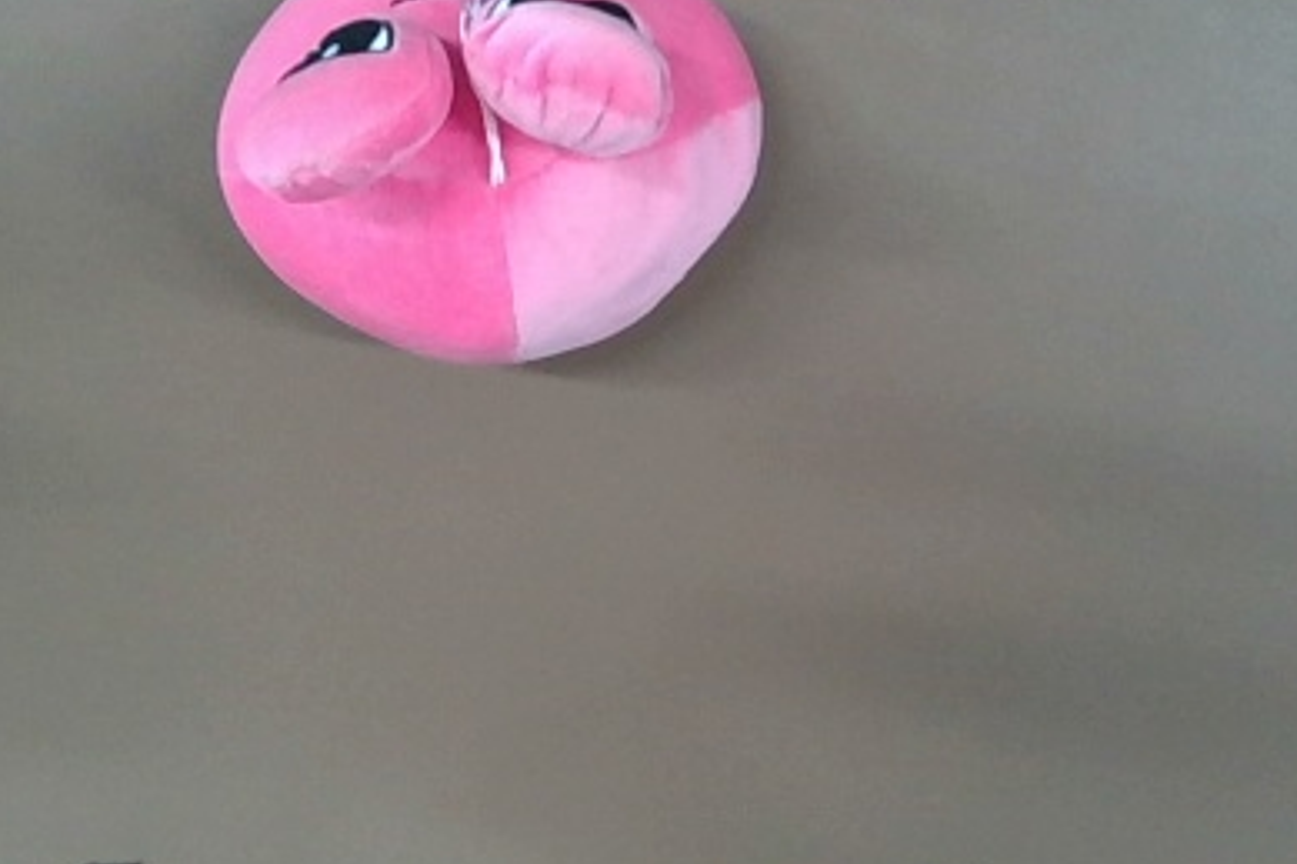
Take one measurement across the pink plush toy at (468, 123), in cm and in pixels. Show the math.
Physical span ≈ 16.3 cm
Opposite edges: (268, 23), (709, 244)
Apparent span = √((709 - 268)² + (244 - 23)²) = 493 px
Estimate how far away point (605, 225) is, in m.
0.394
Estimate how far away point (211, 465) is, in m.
0.556
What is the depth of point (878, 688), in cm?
58.7
